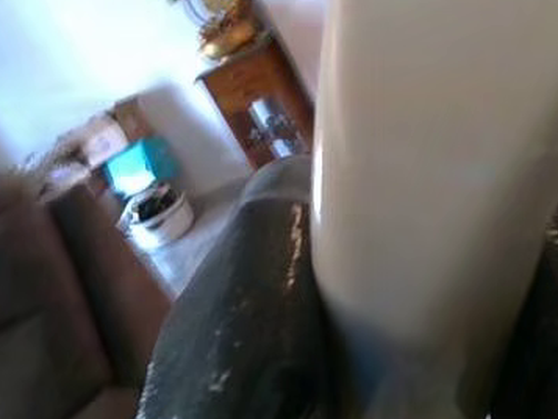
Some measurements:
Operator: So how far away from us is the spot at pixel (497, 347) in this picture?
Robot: Roughly 6.6 cm
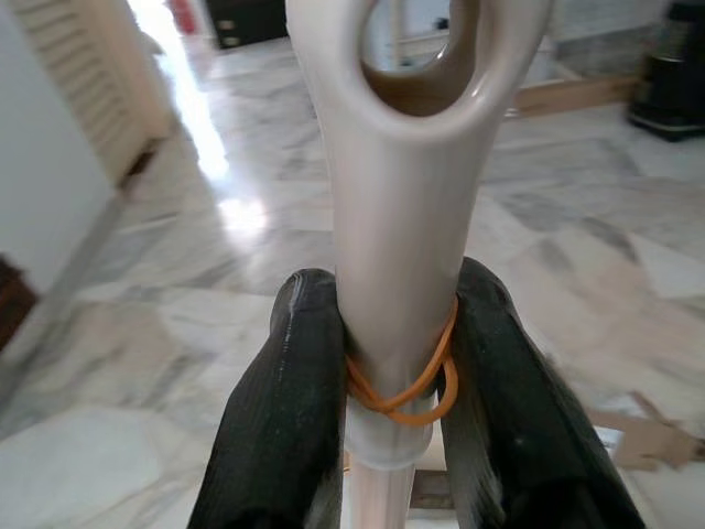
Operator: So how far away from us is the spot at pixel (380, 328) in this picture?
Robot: Roughly 7.2 cm
